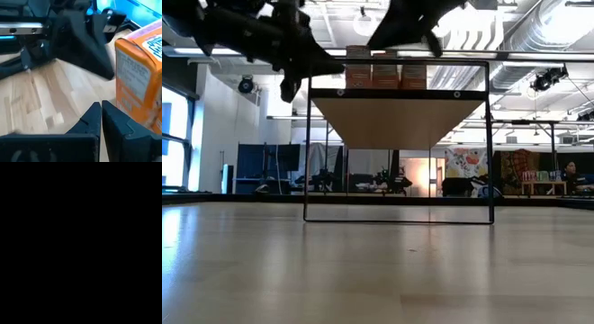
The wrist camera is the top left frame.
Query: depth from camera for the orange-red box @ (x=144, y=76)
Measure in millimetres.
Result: 111
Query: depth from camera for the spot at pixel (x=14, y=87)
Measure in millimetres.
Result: 487
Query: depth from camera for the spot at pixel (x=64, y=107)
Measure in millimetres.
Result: 402
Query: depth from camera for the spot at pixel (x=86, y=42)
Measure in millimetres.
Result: 152
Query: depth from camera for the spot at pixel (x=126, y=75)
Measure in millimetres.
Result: 137
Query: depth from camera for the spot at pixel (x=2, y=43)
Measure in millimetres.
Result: 150
